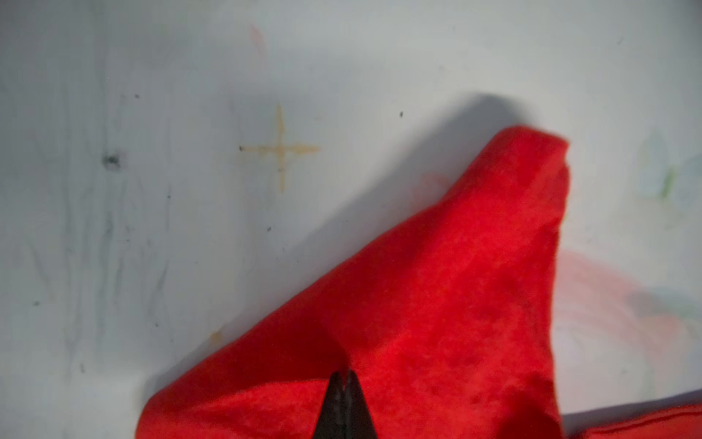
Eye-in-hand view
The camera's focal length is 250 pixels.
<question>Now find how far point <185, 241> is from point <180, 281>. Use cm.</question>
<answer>~1.5 centimetres</answer>
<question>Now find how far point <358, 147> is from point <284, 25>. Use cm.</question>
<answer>~5.0 centimetres</answer>
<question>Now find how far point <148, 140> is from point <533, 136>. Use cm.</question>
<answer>~15.1 centimetres</answer>
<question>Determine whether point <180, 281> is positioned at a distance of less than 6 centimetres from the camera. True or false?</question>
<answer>false</answer>
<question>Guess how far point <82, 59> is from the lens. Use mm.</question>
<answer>Point <82, 59> sits about 84 millimetres away.</answer>
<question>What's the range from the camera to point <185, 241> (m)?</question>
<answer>The depth is 0.093 metres.</answer>
